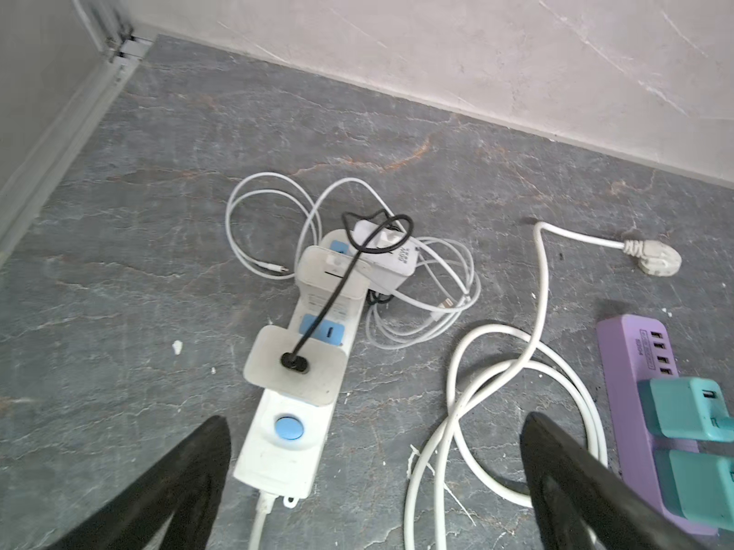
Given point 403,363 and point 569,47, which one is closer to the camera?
point 403,363

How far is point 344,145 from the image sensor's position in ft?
1.147

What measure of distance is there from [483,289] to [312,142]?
24.0 cm

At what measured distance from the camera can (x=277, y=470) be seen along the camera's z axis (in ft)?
0.687

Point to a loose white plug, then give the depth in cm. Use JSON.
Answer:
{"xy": [652, 260], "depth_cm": 32.6}

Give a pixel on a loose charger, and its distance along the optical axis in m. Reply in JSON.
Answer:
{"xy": [388, 264], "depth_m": 0.219}

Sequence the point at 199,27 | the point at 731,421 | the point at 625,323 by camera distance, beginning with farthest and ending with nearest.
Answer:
the point at 199,27, the point at 625,323, the point at 731,421

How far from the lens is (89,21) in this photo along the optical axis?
36.7 centimetres

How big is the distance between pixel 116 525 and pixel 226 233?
256mm

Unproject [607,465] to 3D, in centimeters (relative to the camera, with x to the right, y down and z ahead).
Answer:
(21.3, 15.7, 27.1)

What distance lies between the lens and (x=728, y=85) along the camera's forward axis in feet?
1.136

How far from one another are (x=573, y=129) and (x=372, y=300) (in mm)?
393

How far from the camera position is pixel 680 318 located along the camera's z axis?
33.7cm

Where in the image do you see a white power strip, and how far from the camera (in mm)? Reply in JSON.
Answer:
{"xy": [284, 458], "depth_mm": 212}

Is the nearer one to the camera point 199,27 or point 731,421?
point 731,421

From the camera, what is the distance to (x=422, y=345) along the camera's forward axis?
28.3 cm

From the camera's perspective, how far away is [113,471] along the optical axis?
22.1cm

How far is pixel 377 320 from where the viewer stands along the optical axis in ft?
0.910

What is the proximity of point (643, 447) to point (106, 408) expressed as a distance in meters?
0.428

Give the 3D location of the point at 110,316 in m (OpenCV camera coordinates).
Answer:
(-0.203, 0.030, 0.254)
